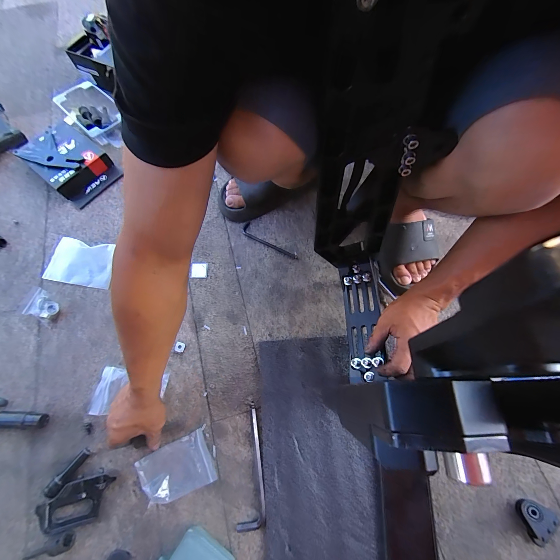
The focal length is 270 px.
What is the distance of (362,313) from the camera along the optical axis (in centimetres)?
44.9

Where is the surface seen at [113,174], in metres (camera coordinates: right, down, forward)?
(-0.404, -0.257, 0.658)

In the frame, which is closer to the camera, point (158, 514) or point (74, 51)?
point (158, 514)

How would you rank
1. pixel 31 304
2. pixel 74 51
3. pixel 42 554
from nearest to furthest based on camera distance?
pixel 42 554 < pixel 31 304 < pixel 74 51

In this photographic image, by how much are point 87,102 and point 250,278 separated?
0.650 m

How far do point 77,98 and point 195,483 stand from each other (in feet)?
3.009

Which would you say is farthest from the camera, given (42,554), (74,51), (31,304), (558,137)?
(74,51)

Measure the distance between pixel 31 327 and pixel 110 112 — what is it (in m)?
0.553

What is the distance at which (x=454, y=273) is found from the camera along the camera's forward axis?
351 millimetres

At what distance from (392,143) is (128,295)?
30.3 centimetres

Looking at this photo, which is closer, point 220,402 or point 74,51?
point 220,402

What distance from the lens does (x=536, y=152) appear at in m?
0.193

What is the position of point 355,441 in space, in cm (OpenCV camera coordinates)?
(12.4, 26.3, 44.3)

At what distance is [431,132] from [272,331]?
0.393 metres

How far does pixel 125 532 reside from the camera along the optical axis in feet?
1.356

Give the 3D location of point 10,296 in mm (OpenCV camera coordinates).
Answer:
(-544, 33, 548)

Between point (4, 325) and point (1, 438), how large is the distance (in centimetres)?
20.3

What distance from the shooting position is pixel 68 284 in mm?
561

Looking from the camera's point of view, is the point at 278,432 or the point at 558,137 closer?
the point at 558,137

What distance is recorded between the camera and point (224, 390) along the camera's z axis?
1.590 ft

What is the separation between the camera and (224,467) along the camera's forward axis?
443 millimetres

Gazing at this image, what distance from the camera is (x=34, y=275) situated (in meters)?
0.575

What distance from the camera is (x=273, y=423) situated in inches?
17.85
